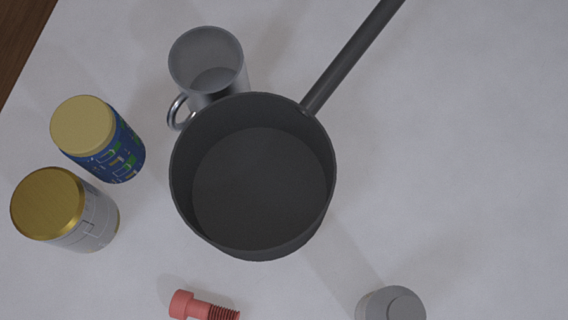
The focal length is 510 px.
The depth at the can located at (64, 211) is 48.9 centimetres.
The distance from the camera to the mug located at (205, 70) is 64.7 centimetres.
Taking depth into account, the mug located at (205, 70) and the jar located at (97, 139) are 19.1 centimetres apart.
